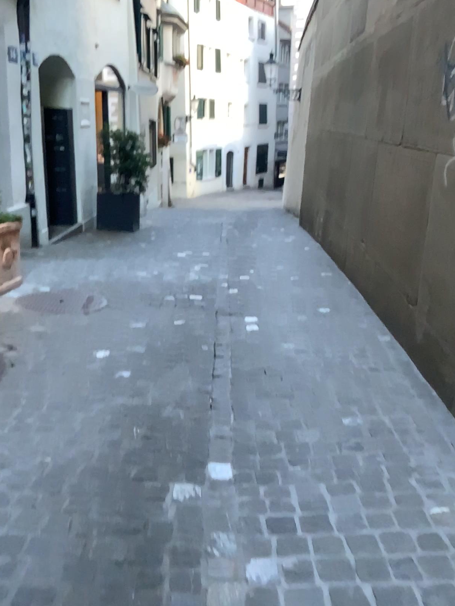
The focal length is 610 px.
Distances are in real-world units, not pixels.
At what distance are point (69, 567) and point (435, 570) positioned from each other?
3.56 ft

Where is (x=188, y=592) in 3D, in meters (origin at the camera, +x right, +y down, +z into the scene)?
(-0.11, 0.82, 1.77)

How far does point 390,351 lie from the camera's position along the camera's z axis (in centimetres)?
383

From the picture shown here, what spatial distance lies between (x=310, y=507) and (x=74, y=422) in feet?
3.81

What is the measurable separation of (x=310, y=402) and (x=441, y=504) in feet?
3.21

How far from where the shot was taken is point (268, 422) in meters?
2.86

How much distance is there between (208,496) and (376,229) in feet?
10.1

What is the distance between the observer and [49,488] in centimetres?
225

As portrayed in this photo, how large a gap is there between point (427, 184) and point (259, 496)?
208 centimetres

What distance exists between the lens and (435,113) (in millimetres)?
3270

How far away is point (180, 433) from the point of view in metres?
2.72

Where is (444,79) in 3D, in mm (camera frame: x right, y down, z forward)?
(1125, -1161, 3134)

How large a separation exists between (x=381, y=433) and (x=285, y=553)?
37.3 inches

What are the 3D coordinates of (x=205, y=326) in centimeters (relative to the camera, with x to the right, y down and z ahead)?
(-16, 17, 439)

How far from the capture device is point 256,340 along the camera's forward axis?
409cm

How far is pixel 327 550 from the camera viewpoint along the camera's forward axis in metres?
1.96

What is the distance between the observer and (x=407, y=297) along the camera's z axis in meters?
3.70

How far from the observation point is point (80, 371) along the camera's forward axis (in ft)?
11.2
